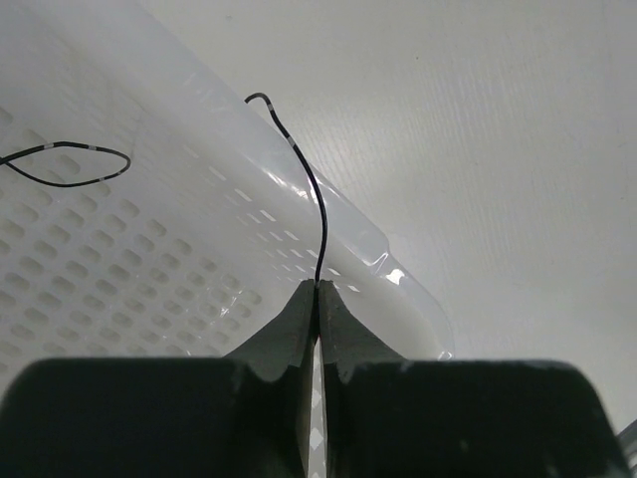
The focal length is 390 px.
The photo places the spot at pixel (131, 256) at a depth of 7.5 inches.
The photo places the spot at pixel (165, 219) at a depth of 7.6 inches.
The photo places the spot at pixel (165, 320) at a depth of 8.0 inches.
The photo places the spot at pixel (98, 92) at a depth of 4.6 inches.
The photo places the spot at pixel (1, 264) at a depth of 6.8 inches.
